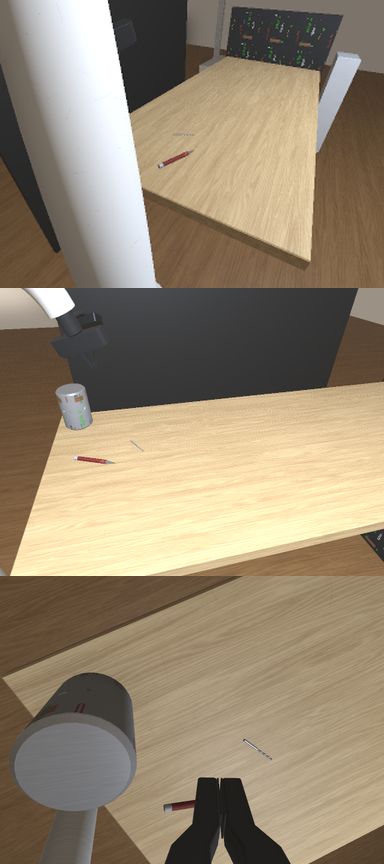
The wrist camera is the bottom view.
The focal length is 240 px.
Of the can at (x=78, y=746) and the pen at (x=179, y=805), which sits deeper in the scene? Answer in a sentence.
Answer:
Depth comparison of the can at (x=78, y=746) and the pen at (x=179, y=805): the farther is the pen.
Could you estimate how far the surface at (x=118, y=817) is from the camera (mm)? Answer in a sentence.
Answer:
Along the camera's viewing axis, the surface at (x=118, y=817) is 312 millimetres out.
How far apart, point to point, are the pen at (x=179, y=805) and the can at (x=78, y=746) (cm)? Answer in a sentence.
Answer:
As the crow flies, the pen at (x=179, y=805) to the can at (x=78, y=746) is 20.9 centimetres.
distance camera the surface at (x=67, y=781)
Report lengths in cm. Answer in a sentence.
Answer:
The surface at (x=67, y=781) lies at roughly 15.1 centimetres from the camera.
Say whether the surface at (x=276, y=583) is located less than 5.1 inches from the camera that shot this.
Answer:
No
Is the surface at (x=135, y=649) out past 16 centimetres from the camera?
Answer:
Yes
